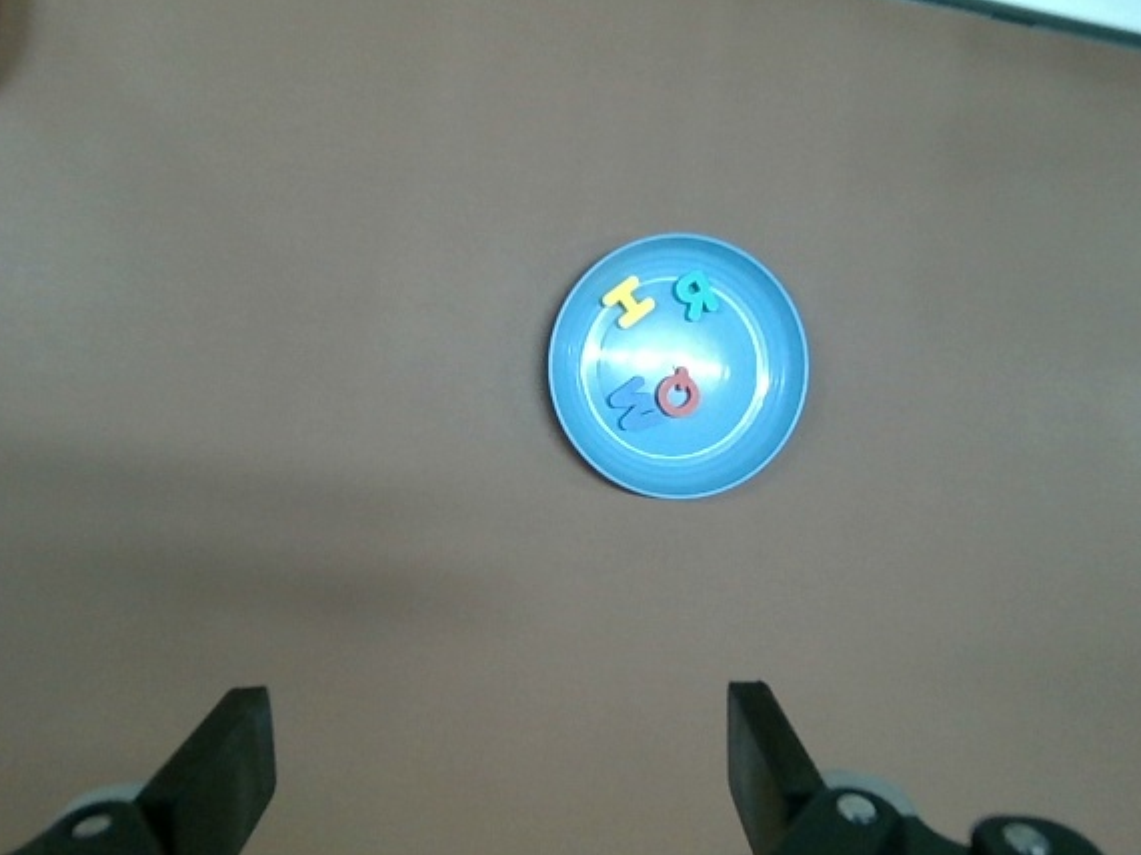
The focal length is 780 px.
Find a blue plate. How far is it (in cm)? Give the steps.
Position in the image: (679, 359)
Endpoints: (678, 235), (678, 497)
Span in the image = 497 − 235 = 262 px
Real span ≈ 19.6 cm
Distance from the camera = focal length × real span / span in the image = 780 × 19.6 / 262 = 58.4 cm
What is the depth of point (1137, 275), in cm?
63.2
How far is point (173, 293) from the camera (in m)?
0.562
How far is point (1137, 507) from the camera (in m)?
0.635
